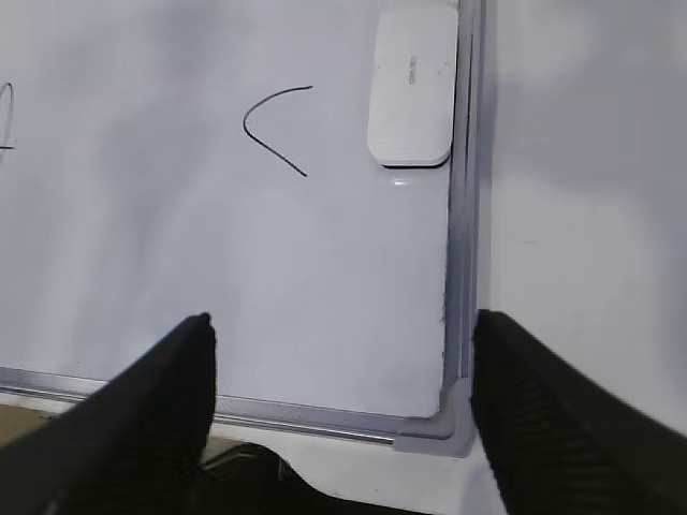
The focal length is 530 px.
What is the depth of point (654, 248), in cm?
36.5
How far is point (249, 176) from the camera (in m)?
0.443
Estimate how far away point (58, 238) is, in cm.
46.2
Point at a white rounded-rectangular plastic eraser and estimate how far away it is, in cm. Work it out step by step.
Location: (415, 53)
Endpoints: (372, 82), (454, 87)
Size in pixels = √((454 - 372)² + (87 - 82)²) = 82 px
Actual size ≈ 6.2 cm
Depth = focal length × actual size / size in pixels = 530 × 6.2 / 82 = 40.1 cm
